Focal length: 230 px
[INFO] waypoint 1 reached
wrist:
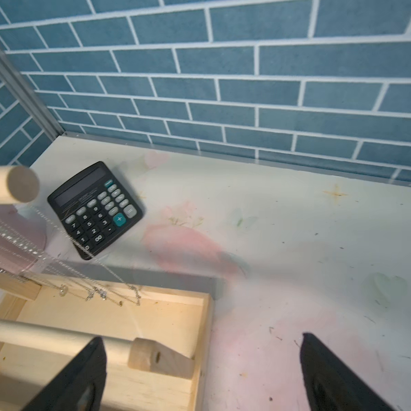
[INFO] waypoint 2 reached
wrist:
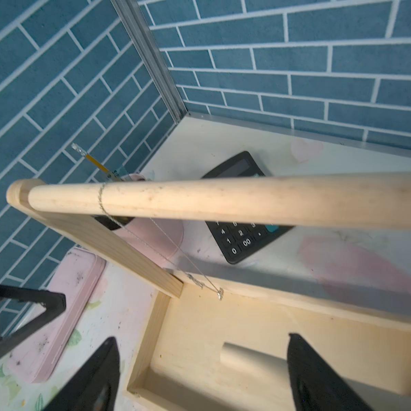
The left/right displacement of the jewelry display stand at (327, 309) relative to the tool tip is 14 cm right.
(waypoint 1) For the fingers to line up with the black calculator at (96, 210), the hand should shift 18 cm left.
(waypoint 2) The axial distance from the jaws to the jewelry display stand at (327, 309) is 12 cm.
